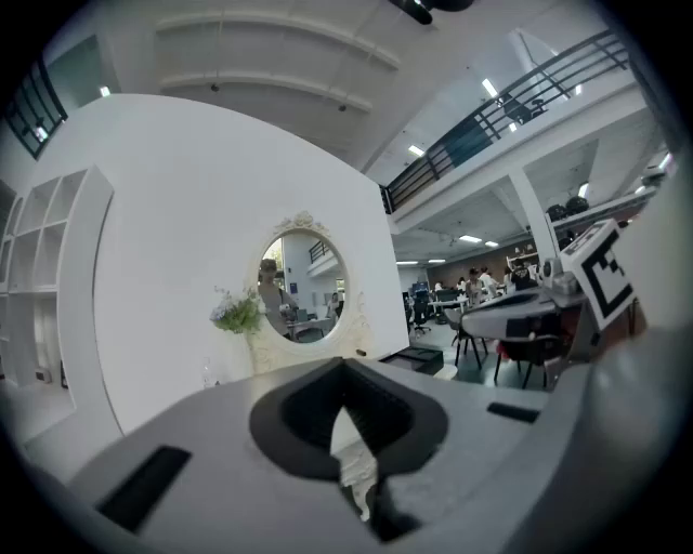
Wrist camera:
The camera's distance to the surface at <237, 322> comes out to 507 mm.
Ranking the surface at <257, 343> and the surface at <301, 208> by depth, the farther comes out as the surface at <301, 208>.
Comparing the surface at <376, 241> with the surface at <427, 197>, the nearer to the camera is the surface at <376, 241>.
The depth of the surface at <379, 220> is 1168 mm.
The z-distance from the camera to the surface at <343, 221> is 964 mm.
